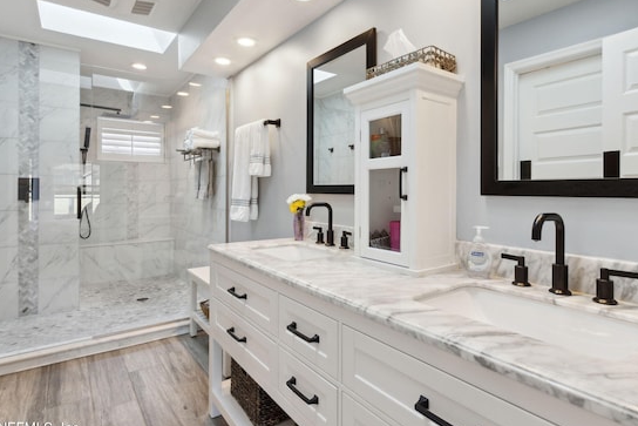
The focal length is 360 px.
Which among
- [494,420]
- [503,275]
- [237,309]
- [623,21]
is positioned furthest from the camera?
[237,309]

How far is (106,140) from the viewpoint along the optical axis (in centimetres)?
373

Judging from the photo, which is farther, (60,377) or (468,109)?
(60,377)

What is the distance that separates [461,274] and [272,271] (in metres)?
0.64

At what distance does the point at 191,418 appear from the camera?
1.90m

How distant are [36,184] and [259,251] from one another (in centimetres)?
258

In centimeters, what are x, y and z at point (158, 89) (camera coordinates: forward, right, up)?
(400, -179, 138)

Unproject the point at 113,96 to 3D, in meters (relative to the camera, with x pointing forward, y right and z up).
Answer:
(3.69, -2.12, 1.20)

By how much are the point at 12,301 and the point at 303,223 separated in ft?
9.03

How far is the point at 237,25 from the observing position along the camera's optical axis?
6.88 feet

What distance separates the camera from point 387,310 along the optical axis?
825 millimetres

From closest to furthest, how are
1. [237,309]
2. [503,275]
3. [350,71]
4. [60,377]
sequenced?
[503,275] < [237,309] < [350,71] < [60,377]

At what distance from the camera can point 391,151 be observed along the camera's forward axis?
1.29m

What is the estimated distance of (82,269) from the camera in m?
3.54

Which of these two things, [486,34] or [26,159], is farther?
[26,159]

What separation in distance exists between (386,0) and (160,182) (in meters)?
3.39

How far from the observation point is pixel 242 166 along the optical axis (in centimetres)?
259

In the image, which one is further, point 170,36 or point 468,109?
point 170,36

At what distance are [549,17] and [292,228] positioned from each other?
1.64 m

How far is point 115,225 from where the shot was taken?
3.94 metres

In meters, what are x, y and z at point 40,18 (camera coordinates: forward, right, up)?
(2.61, -2.04, 1.43)

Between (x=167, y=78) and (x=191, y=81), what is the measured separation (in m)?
0.27

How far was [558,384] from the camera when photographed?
1.66 ft
